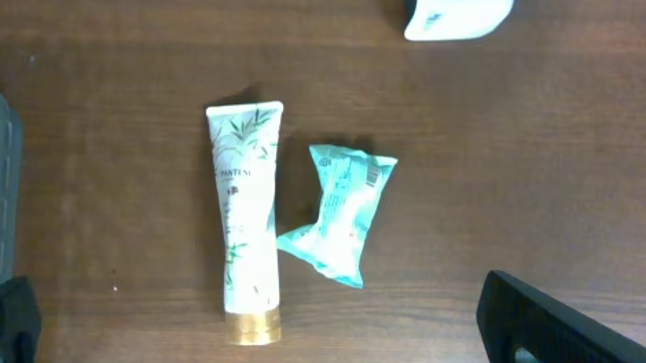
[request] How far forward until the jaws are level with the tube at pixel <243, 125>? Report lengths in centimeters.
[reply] Looks like 31 cm.
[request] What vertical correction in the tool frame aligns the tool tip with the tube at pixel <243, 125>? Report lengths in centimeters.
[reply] The up/down move of the end effector in its own frame that lines it up with the tube at pixel <243, 125> is 10 cm down.
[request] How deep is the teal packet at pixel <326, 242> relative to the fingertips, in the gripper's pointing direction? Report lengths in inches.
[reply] Looks like 9 in.
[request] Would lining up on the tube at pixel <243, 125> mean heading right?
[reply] No
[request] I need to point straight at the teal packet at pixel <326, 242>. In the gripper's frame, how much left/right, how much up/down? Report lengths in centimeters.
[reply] Go 5 cm to the right and 17 cm down.
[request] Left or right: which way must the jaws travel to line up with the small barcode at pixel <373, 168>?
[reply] For the small barcode at pixel <373, 168>, it's right.
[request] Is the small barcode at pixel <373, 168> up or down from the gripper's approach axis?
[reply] Shift down.
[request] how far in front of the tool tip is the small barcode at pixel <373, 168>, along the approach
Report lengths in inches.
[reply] 11 in or so.
